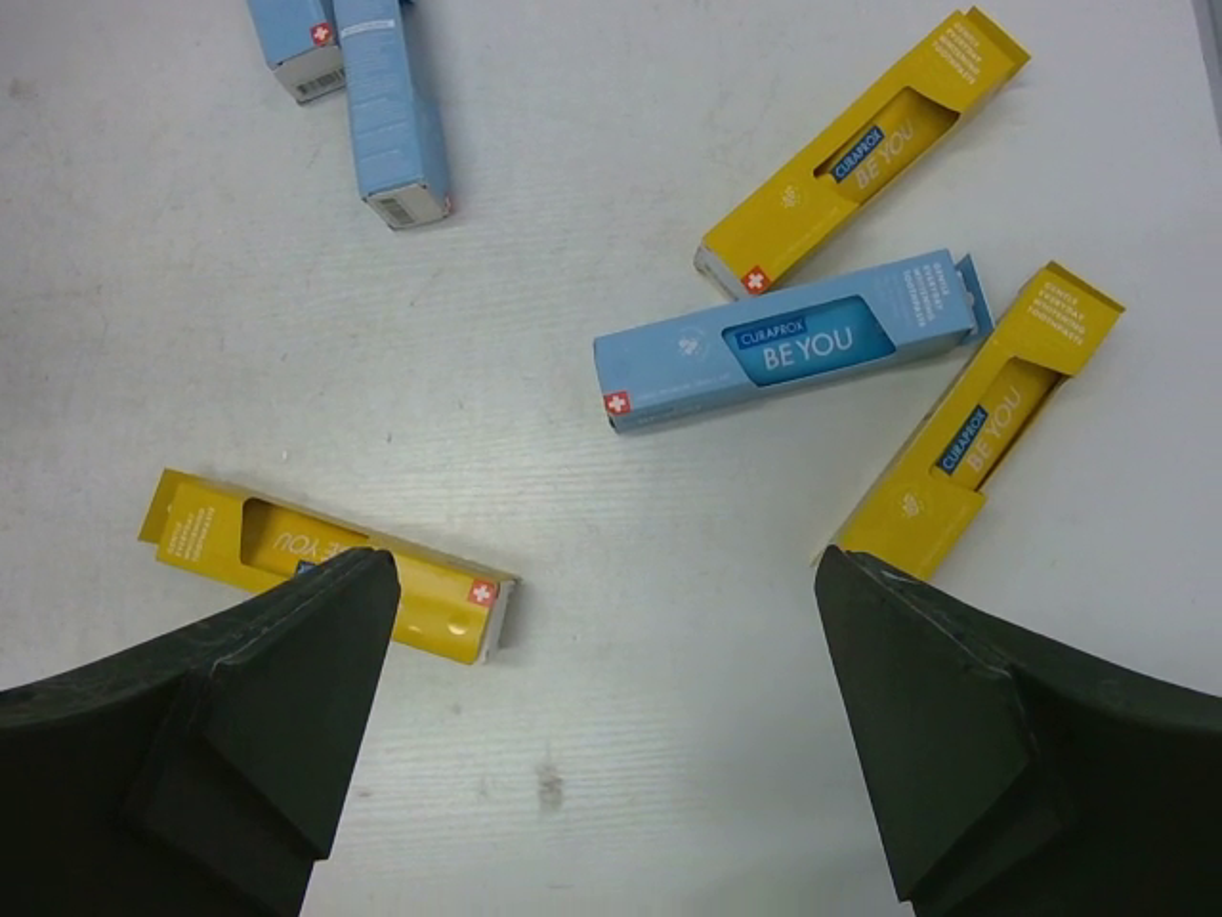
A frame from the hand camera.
the blue carton camera distance: 326 mm.
the blue carton physical width: 42 mm.
object length the blue carton: 170 mm.
